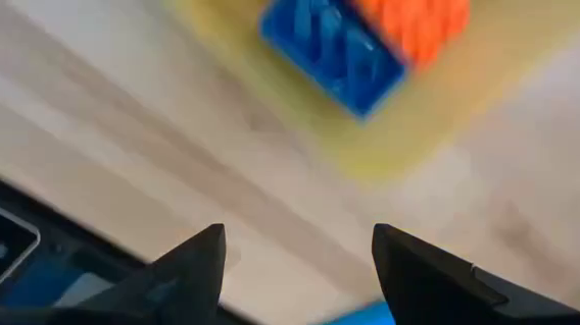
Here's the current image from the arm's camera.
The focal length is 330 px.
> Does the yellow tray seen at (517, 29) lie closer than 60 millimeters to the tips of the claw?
no
